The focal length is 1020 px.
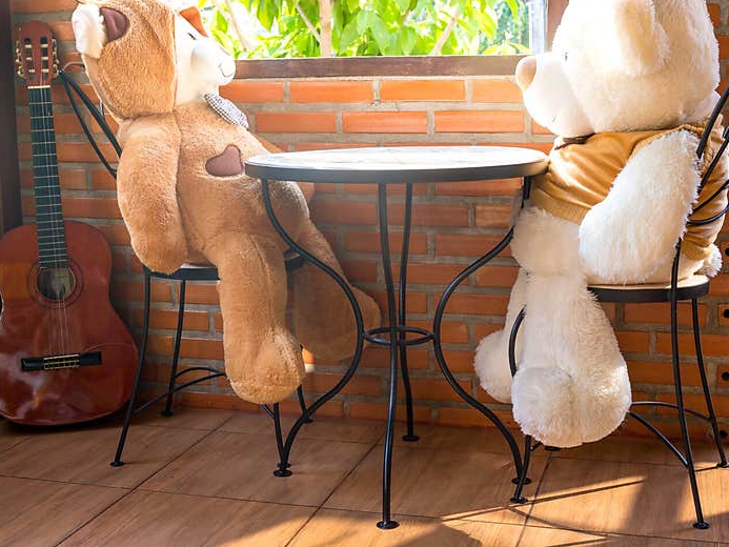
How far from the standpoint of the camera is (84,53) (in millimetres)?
2241

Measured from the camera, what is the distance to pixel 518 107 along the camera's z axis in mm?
2505

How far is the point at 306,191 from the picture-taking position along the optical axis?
257 centimetres

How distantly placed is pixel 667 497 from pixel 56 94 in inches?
74.8

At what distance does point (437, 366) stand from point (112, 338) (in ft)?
2.83

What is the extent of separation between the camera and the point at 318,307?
2529mm

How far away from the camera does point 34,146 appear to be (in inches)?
107

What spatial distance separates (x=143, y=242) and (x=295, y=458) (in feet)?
2.17

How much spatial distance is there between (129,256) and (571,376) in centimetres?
136

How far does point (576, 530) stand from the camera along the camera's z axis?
2.05 m

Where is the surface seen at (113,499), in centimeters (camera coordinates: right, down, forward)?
(-55, 49, 225)

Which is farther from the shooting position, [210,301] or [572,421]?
[210,301]

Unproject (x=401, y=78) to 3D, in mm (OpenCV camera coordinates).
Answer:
(93, -491, 2582)

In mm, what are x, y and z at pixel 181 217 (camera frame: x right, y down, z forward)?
(-411, -126, 2316)

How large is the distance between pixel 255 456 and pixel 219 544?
50 cm

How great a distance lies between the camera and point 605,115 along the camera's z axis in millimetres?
2069

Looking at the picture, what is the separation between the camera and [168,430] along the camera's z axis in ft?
8.87

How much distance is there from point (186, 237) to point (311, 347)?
46 centimetres

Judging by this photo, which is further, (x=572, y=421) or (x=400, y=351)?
(x=400, y=351)

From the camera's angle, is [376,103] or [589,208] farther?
[376,103]

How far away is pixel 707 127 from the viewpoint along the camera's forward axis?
6.44 ft
